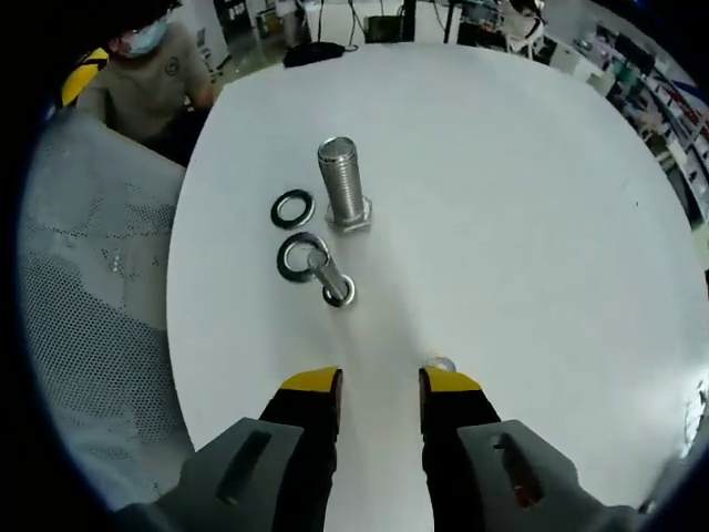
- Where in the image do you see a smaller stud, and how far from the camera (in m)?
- column 330, row 278, 0.10 metres
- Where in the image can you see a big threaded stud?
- column 340, row 183
